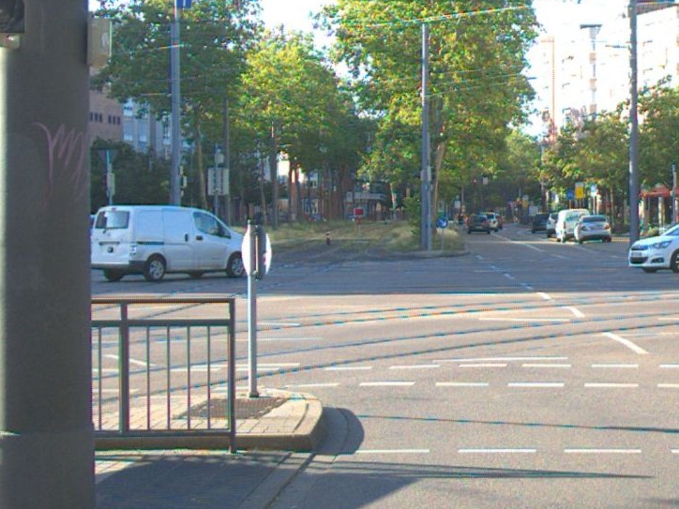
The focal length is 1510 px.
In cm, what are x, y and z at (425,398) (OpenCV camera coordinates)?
(73, 117, 1298)

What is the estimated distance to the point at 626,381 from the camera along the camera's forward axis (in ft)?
46.5

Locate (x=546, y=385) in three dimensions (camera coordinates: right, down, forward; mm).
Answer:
(1897, 1159, 13930)

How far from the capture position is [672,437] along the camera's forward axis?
414 inches

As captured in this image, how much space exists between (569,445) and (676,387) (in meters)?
3.68

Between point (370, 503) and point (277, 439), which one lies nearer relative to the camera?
point (370, 503)

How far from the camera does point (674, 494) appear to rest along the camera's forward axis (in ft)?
27.5

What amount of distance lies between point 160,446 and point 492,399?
356 cm

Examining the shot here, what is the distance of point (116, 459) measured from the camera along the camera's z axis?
9936 mm

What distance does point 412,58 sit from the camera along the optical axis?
68420 mm

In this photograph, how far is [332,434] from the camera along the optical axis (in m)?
11.0

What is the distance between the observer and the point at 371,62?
67.1m

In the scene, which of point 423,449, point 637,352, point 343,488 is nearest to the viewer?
point 343,488

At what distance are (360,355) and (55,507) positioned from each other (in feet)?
32.9

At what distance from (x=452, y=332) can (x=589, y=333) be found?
1.97 metres

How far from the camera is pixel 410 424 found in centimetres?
1151

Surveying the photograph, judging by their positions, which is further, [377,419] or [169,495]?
[377,419]

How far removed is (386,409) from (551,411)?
1.35 meters

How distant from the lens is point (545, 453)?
32.5ft

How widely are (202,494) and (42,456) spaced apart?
131 cm

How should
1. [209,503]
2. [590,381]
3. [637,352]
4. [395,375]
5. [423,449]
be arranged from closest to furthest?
[209,503] → [423,449] → [590,381] → [395,375] → [637,352]

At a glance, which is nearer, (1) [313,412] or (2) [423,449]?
(2) [423,449]

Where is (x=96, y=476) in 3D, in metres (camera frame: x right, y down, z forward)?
(-1.40, 1.24, 9.23)
